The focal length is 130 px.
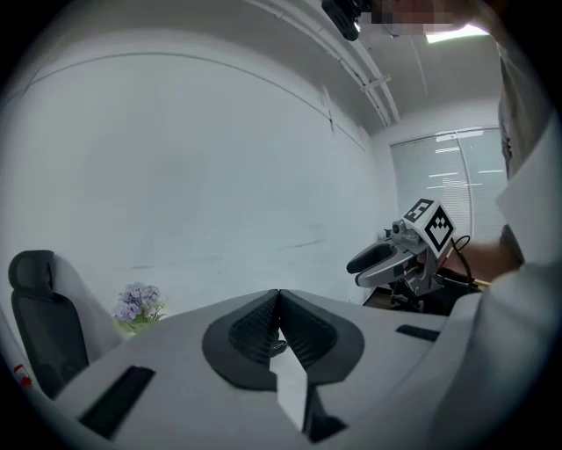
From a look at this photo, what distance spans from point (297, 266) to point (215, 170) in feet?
2.026

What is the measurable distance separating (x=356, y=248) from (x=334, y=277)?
1.437 ft

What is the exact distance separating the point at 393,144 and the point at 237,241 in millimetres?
2488

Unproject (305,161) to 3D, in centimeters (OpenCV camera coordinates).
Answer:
(14.8, -39.2, 76.8)

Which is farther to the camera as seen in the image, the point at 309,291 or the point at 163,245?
the point at 309,291

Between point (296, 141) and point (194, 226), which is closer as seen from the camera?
point (194, 226)

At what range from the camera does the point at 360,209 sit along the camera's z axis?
1.231 meters

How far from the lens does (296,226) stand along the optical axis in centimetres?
71.1

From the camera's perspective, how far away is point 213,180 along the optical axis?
469 millimetres

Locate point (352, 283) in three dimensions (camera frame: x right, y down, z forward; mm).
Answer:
(691, 573, 1134)

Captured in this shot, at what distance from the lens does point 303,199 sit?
0.747 meters

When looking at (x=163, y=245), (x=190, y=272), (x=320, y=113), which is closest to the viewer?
(x=163, y=245)

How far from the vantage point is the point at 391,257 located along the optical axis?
0.586 ft

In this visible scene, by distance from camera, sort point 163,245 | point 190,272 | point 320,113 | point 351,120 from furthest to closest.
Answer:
point 351,120
point 320,113
point 190,272
point 163,245

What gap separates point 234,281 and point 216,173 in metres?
0.447

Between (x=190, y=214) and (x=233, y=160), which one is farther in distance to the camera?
(x=233, y=160)

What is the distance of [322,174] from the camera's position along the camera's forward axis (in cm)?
86.7

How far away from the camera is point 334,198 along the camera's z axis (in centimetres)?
93.7

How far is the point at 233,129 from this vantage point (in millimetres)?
506

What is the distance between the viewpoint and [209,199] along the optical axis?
46.1 cm

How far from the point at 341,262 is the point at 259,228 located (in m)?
0.759

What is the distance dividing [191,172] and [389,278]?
62.3 centimetres

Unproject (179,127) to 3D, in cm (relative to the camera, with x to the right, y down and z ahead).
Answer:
(-39.7, -37.8, 37.2)
